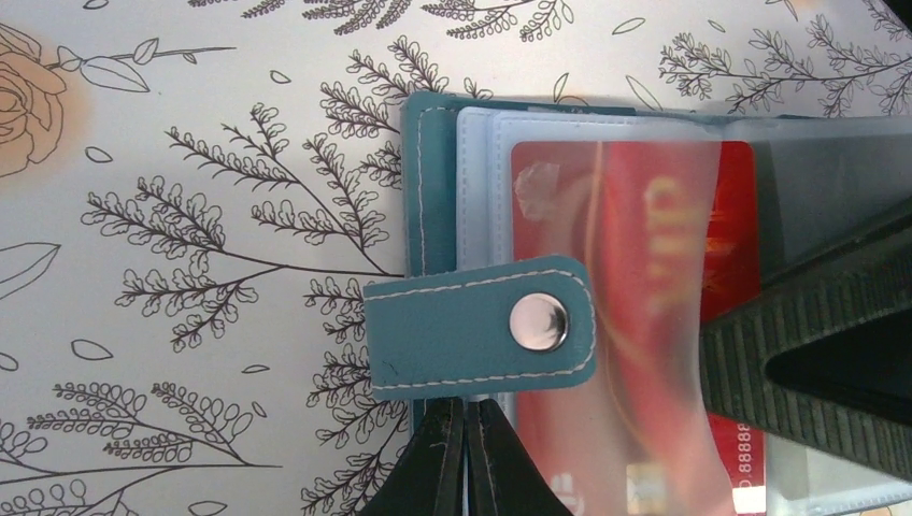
> From end to end, how long is the teal card holder at (447, 332)?
1) 2.6 centimetres
2) 3.9 centimetres
2) 3.9 centimetres
> Give your best guess for how wide the teal card holder at (447, 332) is.
2.1 centimetres
